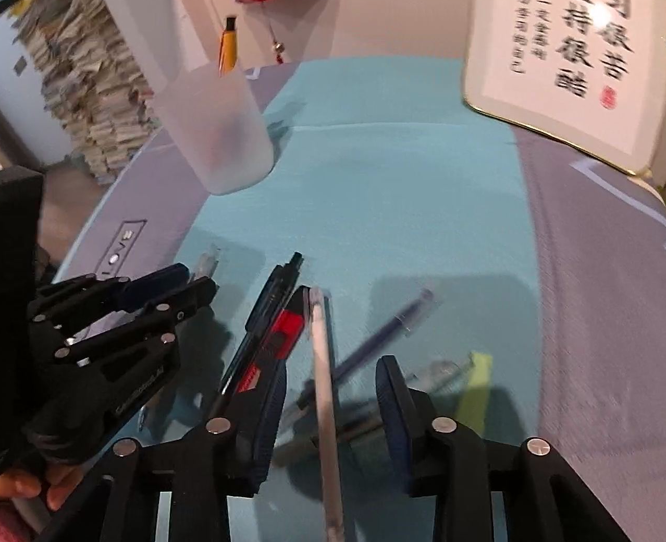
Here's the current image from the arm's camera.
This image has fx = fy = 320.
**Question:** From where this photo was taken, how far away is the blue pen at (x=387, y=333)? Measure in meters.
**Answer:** about 0.16 m

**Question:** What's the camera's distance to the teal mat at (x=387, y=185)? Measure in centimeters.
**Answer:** about 22 cm

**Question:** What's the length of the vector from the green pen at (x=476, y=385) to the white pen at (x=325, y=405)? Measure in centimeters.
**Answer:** about 7 cm

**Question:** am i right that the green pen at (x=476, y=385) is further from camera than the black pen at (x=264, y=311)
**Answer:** no

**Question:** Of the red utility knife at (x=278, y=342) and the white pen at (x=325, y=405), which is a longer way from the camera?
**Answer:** the red utility knife

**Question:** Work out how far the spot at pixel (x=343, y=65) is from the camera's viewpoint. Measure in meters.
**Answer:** about 0.35 m

